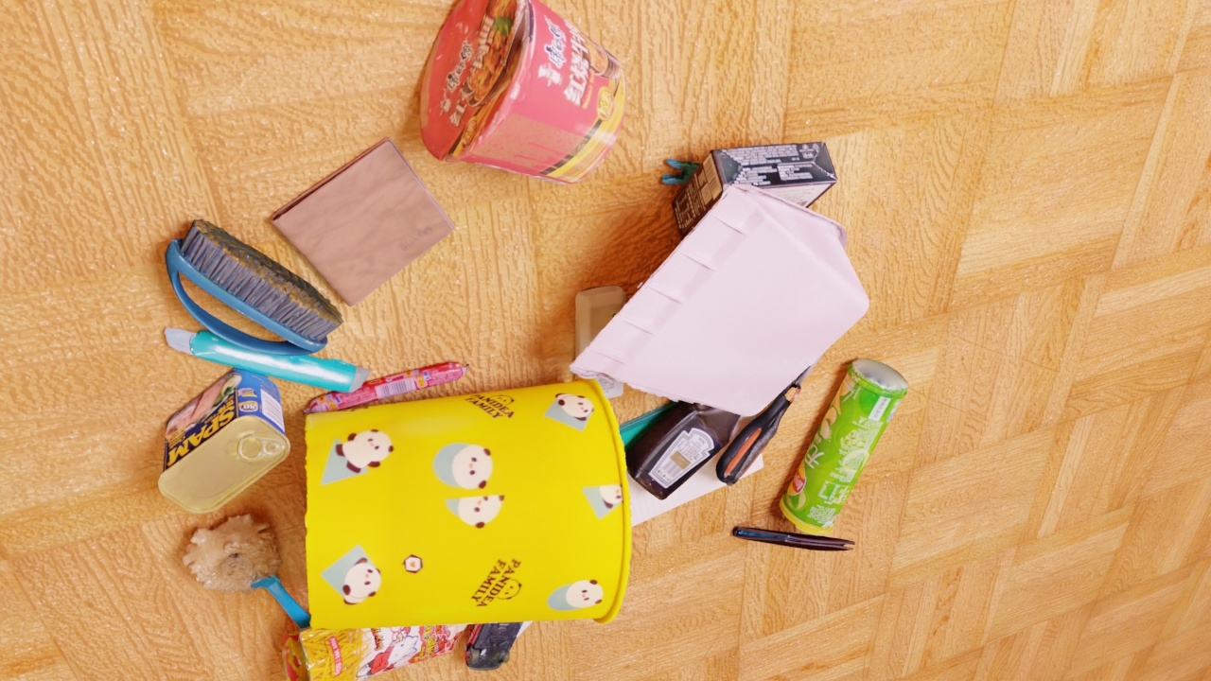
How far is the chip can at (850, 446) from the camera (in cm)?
103.6
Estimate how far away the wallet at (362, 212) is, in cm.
71.0
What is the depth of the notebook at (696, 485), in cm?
98.6
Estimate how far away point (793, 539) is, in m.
1.08
